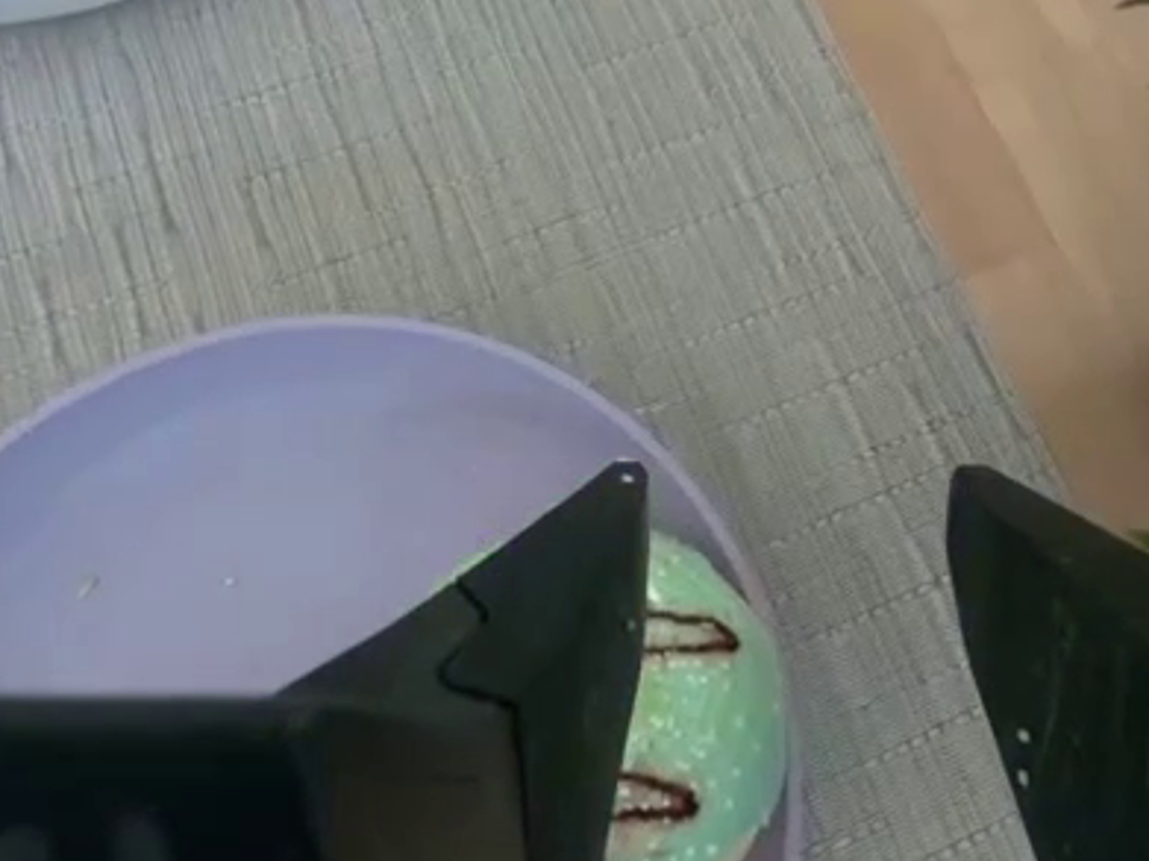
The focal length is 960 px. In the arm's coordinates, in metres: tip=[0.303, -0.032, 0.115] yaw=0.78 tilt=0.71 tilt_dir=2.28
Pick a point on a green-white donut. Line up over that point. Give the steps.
Green-white donut: at (697, 703)
Going straight down, the gripper lands at: (736, 623)
Gap right in the image ≈ -0.008 m
Gap up in the image ≈ -0.015 m
Image right, in the arm's axes = (cos(yaw), sin(yaw)) = (cos(0.78), sin(0.78)) = (0.711, 0.703)
Image up, in the arm's axes = (-sin(yaw), cos(yaw)) = (-0.703, 0.711)
Move = gap right × image right + gap up × image up = -0.008 × (0.711, 0.703) + (-0.015) × (-0.703, 0.711) = (0.005, -0.016) m
Target = tip + move = (0.303, -0.032) + (0.005, -0.016) = (0.308, -0.048) m
Length of the move = √(0.005² + (-0.016)²) = 0.017 m
Already lined up (within 0.02 m)? 0.017 < 0.02, so yes
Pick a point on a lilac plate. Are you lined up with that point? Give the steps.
Lilac plate: at (215, 524)
Going straight down, the gripper lands at: (736, 623)
Gap right in the image ≈ -0.118 m
Gap up in the image ≈ 0.025 m
Image right, in the arm's axes = (cos(yaw), sin(yaw)) = (cos(0.78), sin(0.78)) = (0.711, 0.703)
Image up, in the arm's axes = (-sin(yaw), cos(yaw)) = (-0.703, 0.711)
Move = gap right × image right + gap up × image up = -0.118 × (0.711, 0.703) + 0.025 × (-0.703, 0.711) = (-0.101, -0.065) m
Target = tip + move = (0.303, -0.032) + (-0.101, -0.065) = (0.202, -0.097) m
Length of the move = √((-0.101)² + (-0.065)²) = 0.120 m
Lined up (within 0.02 m)? 0.120 ≥ 0.02, so no
